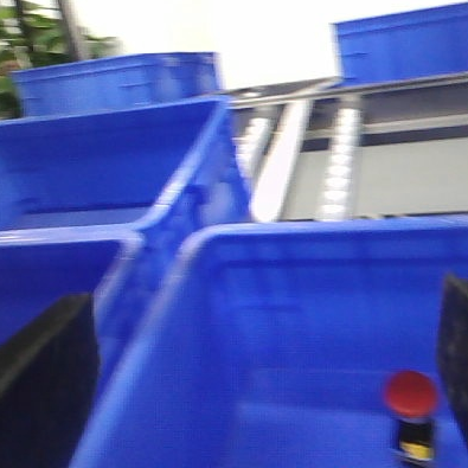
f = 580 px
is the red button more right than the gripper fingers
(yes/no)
yes
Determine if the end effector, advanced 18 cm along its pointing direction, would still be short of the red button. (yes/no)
yes
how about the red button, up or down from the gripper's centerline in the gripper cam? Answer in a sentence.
It's down.
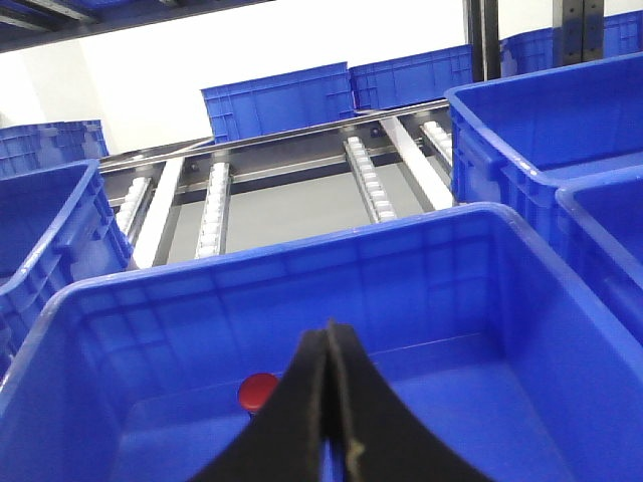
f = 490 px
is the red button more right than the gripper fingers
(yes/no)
no
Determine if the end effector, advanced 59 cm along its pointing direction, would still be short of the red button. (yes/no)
no
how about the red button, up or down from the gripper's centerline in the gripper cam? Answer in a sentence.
It's down.
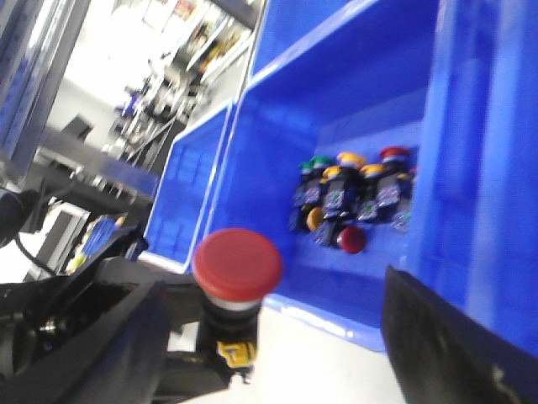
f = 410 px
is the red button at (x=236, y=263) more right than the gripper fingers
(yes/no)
no
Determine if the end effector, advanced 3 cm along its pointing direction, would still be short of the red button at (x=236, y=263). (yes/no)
yes
